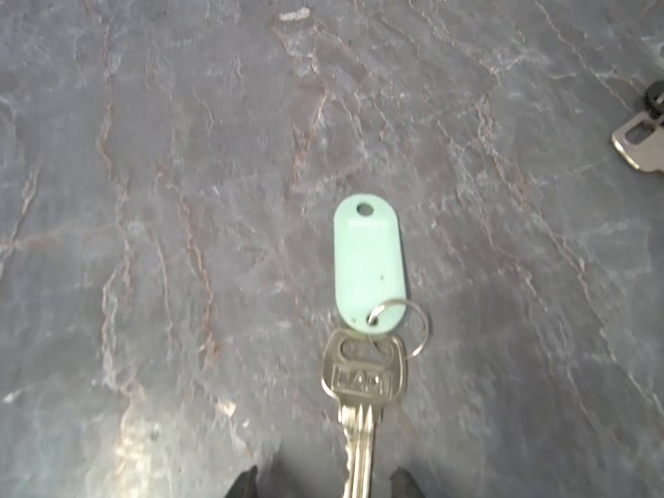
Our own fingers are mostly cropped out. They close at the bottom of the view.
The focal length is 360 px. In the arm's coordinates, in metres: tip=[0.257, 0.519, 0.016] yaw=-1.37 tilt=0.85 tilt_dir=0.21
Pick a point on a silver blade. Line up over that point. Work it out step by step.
Silver blade: pixel (357, 466)
Going straight down, the gripper lands at: (319, 489)
Gap right in the image ~ 0.010 m
Gap up in the image ~ 0.006 m
Image right, in the arm's axes = (cos(yaw), sin(yaw)) = (cos(-1.37), sin(-1.37)) = (0.199, -0.980)
Image up, in the arm's axes = (-sin(yaw), cos(yaw)) = (0.980, 0.199)
Move = gap right * image right + gap up * image up = 0.010 * (0.199, -0.980) + 0.006 * (0.980, 0.199) = (0.008, -0.009) m
New position = tip + move = (0.257, 0.519) + (0.008, -0.009) = (0.265, 0.510) m
Length of the move = sqrt(0.008**2 + (-0.009)**2) = 0.012 m
Lined up before the move (within 0.02 m)? 0.012 < 0.02, so yes
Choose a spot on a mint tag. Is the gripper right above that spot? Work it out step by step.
Mint tag: pixel (369, 264)
Going straight down, the gripper lands at: (319, 489)
Gap right in the image ~ 0.017 m
Gap up in the image ~ 0.063 m
Image right, in the arm's axes = (cos(yaw), sin(yaw)) = (cos(-1.37), sin(-1.37)) = (0.199, -0.980)
Image up, in the arm's axes = (-sin(yaw), cos(yaw)) = (0.980, 0.199)
Move = gap right * image right + gap up * image up = 0.017 * (0.199, -0.980) + 0.063 * (0.980, 0.199) = (0.065, -0.004) m
New position = tip + move = (0.257, 0.519) + (0.065, -0.004) = (0.322, 0.515) m
Length of the move = sqrt(0.065**2 + (-0.004)**2) = 0.065 m
Lined up (within 0.02 m)? 0.065 >= 0.02, so no
